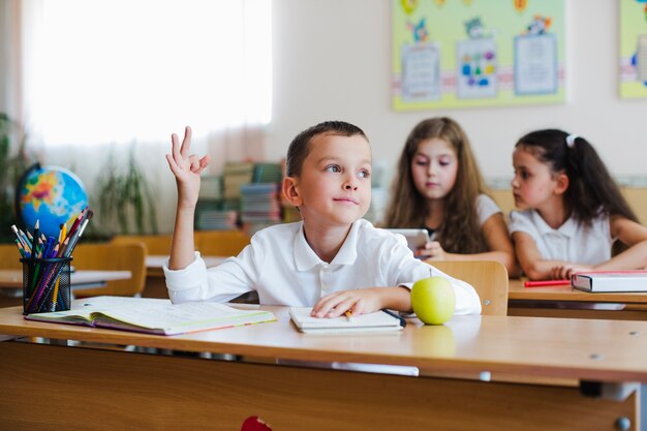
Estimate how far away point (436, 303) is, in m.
1.268
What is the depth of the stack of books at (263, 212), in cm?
427.0
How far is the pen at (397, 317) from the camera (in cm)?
127.5
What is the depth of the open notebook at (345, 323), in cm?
118.9
